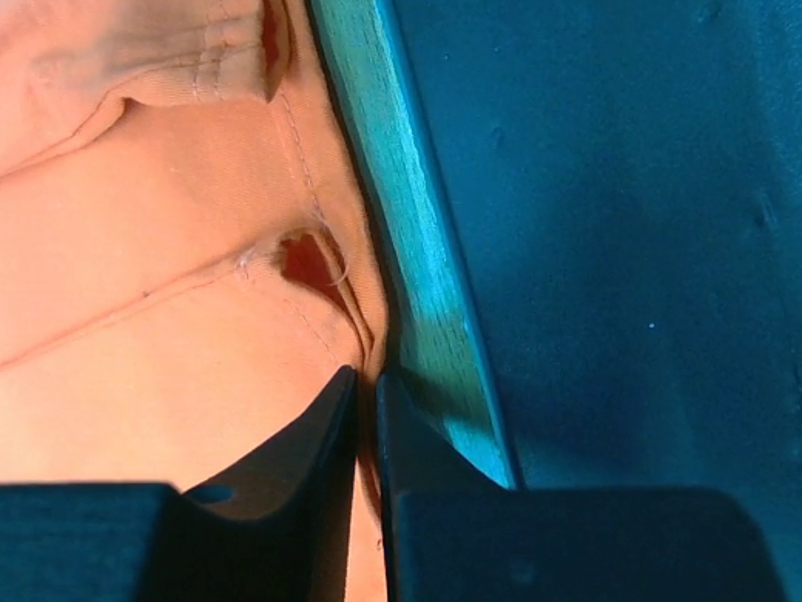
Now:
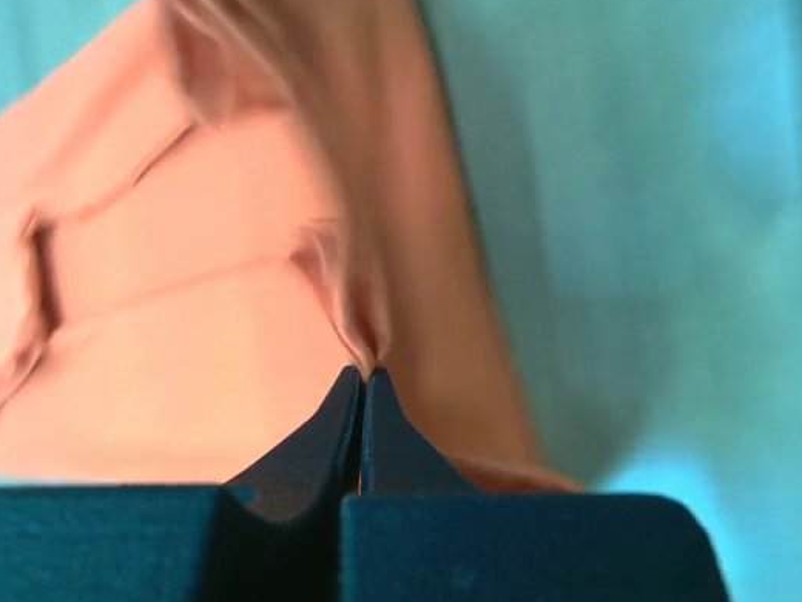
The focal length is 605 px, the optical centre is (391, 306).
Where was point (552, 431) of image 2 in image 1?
hidden
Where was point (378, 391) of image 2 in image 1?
on the gripper
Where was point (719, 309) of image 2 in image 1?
hidden
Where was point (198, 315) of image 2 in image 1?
out of view
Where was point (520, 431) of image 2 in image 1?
hidden
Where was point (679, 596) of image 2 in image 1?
on the gripper
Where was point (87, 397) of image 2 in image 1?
out of view
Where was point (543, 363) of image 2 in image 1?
hidden
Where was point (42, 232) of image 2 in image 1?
out of view
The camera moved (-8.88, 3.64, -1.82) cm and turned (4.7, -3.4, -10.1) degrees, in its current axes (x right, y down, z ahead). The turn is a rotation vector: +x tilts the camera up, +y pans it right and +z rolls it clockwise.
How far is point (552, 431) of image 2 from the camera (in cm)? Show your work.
Same point in image 1: hidden, so can't triangulate
Depth ~ 20.1 cm
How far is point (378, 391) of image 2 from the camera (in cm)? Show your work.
Same point in image 1: it moves with the camera, so can't triangulate
Depth ~ 12.3 cm
